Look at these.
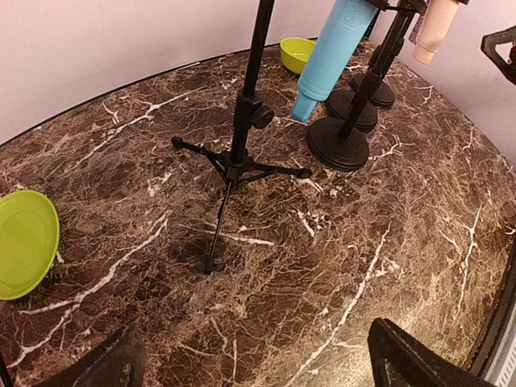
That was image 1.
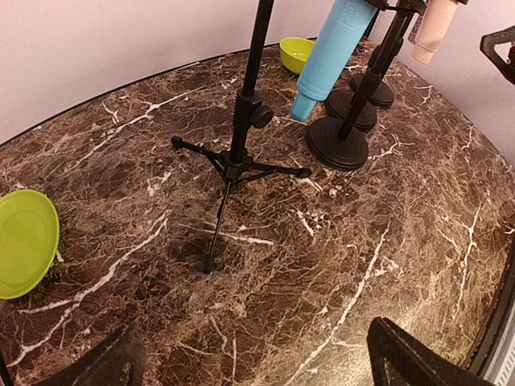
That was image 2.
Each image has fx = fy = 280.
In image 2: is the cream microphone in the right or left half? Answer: right
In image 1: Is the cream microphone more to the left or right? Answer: right
